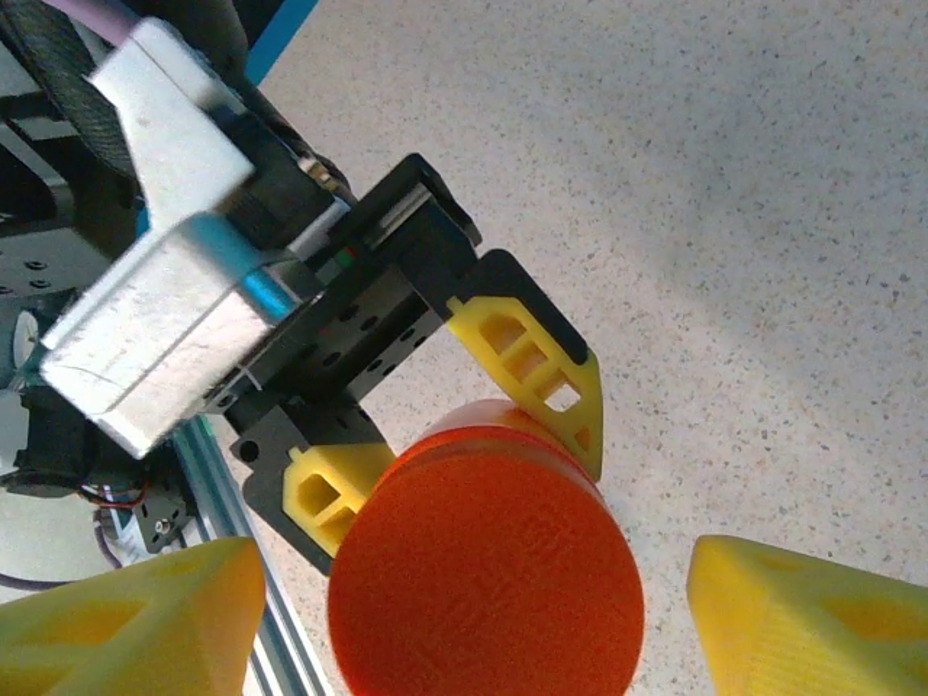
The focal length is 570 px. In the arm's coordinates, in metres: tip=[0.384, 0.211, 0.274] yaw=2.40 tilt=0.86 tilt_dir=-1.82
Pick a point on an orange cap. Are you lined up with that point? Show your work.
Orange cap: at (485, 580)
Where the gripper would land if lowered straight down: (474, 564)
Gap right in the image ≈ 0.005 m
Gap up in the image ≈ -0.002 m
Image right, in the arm's axes = (cos(yaw), sin(yaw)) = (cos(2.40), sin(2.40)) = (-0.737, 0.675)
Image up, in the arm's axes = (-sin(yaw), cos(yaw)) = (-0.675, -0.737)
Move = gap right × image right + gap up × image up = 0.005 × (-0.737, 0.675) + (-0.002) × (-0.675, -0.737) = (-0.002, 0.005) m
New position = tip + move = (0.384, 0.211) + (-0.002, 0.005) = (0.382, 0.216) m
Distance to move = √((-0.002)² + 0.005²) = 0.005 m
Lined up (within 0.02 m)? 0.005 < 0.02, so yes
